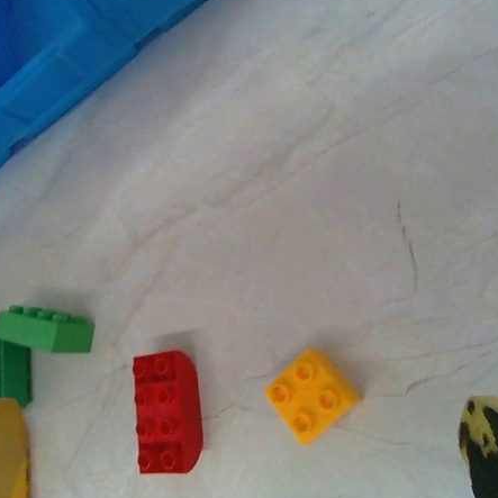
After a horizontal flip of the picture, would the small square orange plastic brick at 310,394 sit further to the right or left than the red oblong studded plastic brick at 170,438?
Left.
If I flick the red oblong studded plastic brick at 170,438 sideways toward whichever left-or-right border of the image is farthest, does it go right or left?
Right.
